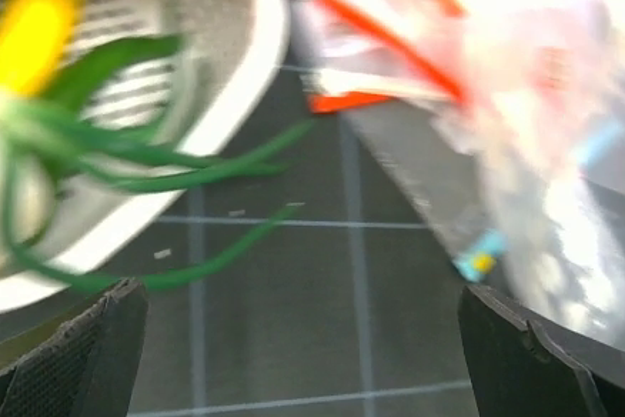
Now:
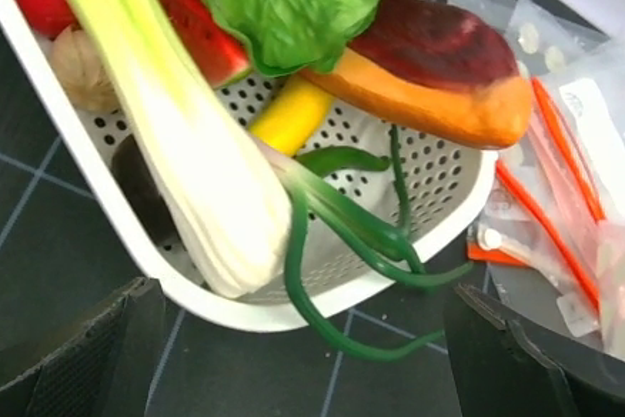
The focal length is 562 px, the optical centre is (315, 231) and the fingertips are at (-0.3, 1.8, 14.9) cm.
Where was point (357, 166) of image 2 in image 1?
[147, 56]
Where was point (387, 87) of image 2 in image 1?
out of view
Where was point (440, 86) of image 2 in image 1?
out of view
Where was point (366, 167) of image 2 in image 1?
[160, 54]
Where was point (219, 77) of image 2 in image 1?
out of view
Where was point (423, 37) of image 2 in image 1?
out of view
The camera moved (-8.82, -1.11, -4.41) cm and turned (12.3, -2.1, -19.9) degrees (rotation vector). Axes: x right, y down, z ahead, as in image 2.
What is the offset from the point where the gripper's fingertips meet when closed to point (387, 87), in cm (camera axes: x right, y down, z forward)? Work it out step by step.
In image 1: out of view, so can't triangulate
Depth ≈ 31.7 cm
Right of the camera = (x - centre x) * depth / focal length = (387 - 315) * 31.7 / 562 = 4.1 cm
Down from the camera = (y - centre y) * depth / focal length = (87 - 231) * 31.7 / 562 = -8.1 cm
From the fingertips = (right, down, depth) - fingertips = (4.1, -8.1, 31.7) - (-0.3, 1.8, 14.9) = (4.4, -9.9, 16.8) cm
Is that point where the fingertips would close? no
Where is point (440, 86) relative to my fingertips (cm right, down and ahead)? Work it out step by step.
In image 1: out of view, so can't triangulate
Depth ≈ 31.1 cm
Right of the camera = (x - centre x) * depth / focal length = (440 - 315) * 31.1 / 562 = 6.9 cm
Down from the camera = (y - centre y) * depth / focal length = (86 - 231) * 31.1 / 562 = -8.0 cm
From the fingertips = (right, down, depth) - fingertips = (6.9, -8.0, 31.1) - (-0.3, 1.8, 14.9) = (7.2, -9.8, 16.2) cm
Is that point where the fingertips would close? no
